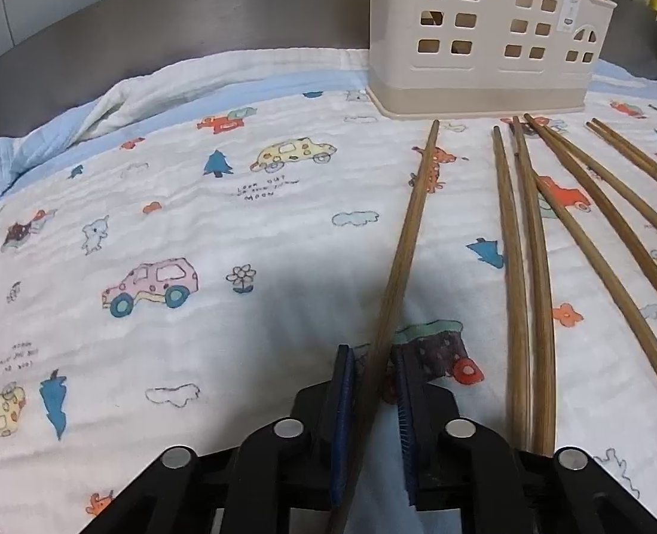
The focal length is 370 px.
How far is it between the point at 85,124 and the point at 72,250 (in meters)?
0.154

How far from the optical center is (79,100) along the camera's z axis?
0.260 metres

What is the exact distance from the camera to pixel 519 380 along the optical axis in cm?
11.6

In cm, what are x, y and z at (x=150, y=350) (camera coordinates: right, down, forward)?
(-7.4, 3.4, 13.6)

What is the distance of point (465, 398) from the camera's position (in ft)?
0.379

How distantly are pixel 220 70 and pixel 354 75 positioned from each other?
111 millimetres

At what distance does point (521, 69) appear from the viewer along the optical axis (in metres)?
0.205

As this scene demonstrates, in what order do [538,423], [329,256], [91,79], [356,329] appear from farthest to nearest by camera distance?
1. [91,79]
2. [329,256]
3. [356,329]
4. [538,423]

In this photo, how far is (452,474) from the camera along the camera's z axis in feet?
0.217

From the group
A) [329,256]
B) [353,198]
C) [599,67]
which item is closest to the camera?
[329,256]

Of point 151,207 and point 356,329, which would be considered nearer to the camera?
point 356,329

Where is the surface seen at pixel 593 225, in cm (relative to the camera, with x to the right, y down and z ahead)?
(14.1, -2.2, 16.0)

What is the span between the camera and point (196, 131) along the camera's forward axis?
0.788 ft

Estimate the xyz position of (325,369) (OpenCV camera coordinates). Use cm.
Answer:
(-0.2, 3.6, 12.8)

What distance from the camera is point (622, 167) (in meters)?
0.191

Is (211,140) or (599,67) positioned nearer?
(211,140)

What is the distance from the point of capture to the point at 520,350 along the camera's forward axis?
122 mm

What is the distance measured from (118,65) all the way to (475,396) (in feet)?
1.159

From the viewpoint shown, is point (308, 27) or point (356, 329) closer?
point (356, 329)

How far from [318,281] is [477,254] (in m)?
0.071

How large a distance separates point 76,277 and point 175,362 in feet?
0.287

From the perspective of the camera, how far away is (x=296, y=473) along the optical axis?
69 millimetres

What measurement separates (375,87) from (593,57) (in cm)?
18.6
